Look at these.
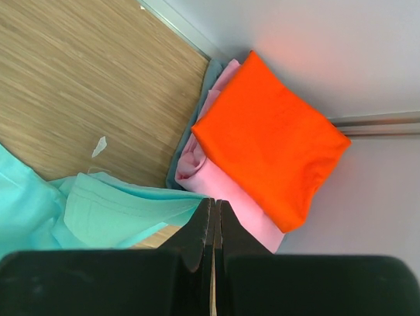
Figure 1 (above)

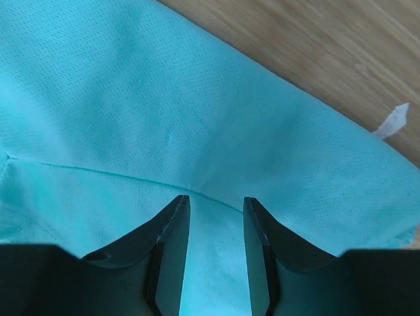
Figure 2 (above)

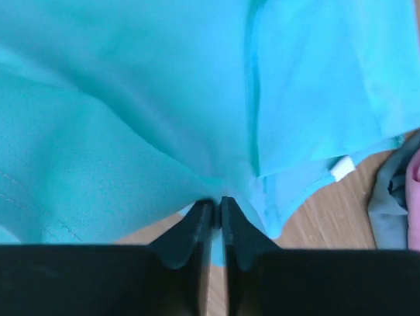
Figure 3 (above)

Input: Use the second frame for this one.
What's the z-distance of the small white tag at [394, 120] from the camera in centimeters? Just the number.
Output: 15.2
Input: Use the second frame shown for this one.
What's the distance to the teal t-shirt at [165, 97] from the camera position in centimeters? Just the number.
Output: 15.1
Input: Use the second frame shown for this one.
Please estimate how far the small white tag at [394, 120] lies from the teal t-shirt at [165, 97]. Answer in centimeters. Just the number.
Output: 11.7
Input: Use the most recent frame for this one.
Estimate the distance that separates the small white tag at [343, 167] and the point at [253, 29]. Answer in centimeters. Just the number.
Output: 15.6
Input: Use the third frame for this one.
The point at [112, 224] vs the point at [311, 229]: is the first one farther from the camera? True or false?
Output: False.
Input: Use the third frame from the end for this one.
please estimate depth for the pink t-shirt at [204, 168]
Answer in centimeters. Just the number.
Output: 37.4
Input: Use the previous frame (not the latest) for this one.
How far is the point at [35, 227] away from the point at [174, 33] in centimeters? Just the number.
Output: 13.3
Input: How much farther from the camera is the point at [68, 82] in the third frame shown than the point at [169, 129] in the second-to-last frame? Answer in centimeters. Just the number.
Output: 3.3
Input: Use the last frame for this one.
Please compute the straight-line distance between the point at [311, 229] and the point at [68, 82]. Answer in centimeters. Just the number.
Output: 26.5
